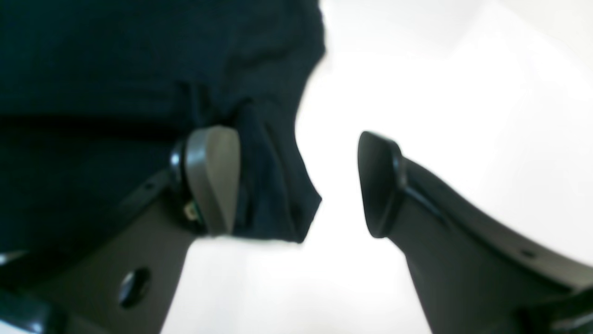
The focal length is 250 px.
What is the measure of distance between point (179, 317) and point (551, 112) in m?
0.473

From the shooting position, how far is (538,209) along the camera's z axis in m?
0.317

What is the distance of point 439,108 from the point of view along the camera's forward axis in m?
0.258

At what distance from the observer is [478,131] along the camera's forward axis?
278 millimetres

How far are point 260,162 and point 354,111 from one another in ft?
0.336

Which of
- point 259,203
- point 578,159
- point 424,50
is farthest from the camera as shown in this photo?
point 578,159

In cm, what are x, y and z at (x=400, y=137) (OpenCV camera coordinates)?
(9.8, -2.9, 24.1)

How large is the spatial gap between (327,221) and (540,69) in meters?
0.347

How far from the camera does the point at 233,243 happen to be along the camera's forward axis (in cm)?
18.8

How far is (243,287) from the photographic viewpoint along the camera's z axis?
0.625ft

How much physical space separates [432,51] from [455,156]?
0.360 ft

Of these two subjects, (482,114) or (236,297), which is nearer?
(236,297)

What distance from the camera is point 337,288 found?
21.9 centimetres

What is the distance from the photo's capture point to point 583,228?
1.166ft

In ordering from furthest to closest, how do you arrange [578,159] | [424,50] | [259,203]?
[578,159]
[424,50]
[259,203]

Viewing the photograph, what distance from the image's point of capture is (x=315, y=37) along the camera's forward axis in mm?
208

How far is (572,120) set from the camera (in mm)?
344

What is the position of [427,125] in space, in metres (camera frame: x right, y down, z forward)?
(0.130, -0.042, 0.252)

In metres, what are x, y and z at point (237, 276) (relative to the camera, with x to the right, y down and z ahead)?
(-0.044, 0.081, 0.189)

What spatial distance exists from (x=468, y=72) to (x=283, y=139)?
0.227 metres

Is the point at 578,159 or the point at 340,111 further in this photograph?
the point at 578,159

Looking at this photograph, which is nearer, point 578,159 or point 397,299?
point 397,299

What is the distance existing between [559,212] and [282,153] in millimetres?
396
